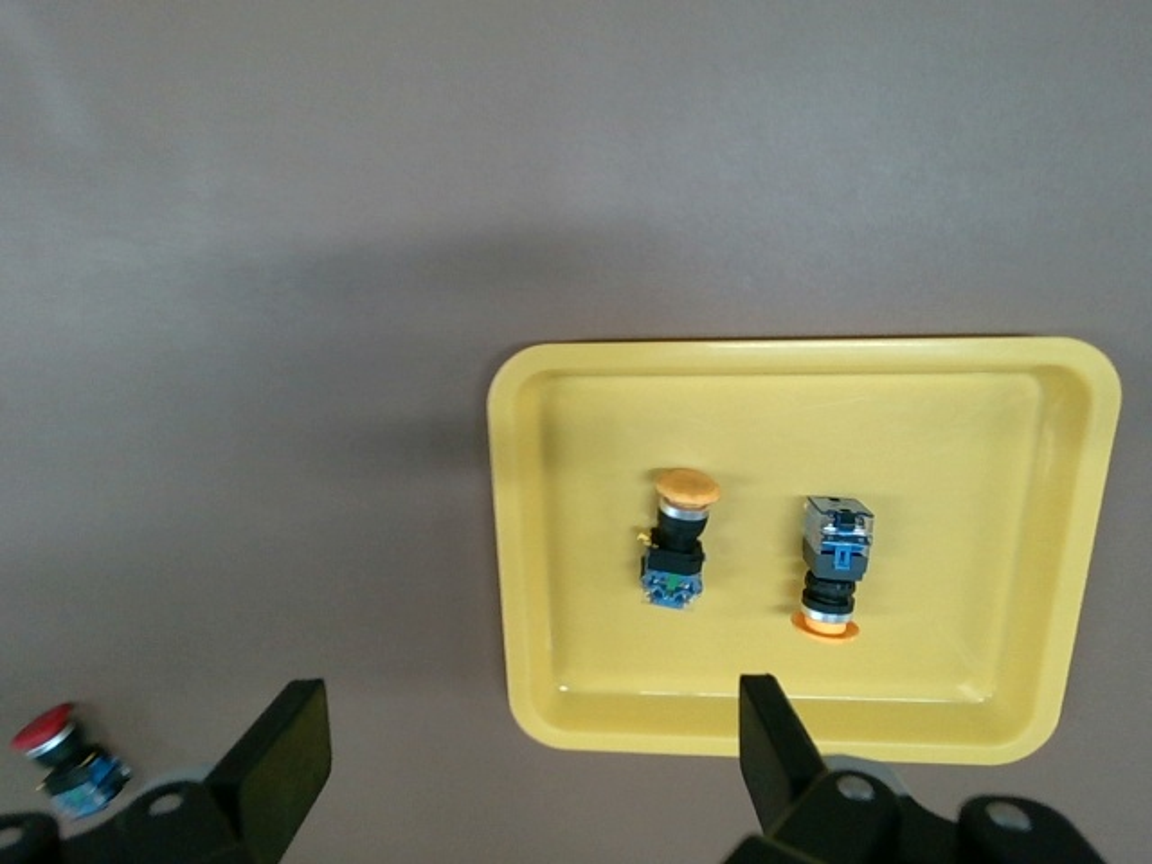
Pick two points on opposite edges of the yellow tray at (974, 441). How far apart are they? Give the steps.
True span ~ 33.4 cm
Edges: (499, 550), (1089, 550)
Span in the image = 1089 - 499 = 590 px
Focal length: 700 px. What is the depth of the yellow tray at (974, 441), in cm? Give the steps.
Distance from the camera = focal length * true span / span in the image = 700 * 33.4 / 590 = 39.6 cm
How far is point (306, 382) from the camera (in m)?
0.43
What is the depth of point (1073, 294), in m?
0.37
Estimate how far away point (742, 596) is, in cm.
43.8
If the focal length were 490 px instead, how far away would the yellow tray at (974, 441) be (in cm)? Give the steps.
Distance from the camera = focal length * true span / span in the image = 490 * 33.4 / 590 = 27.7 cm
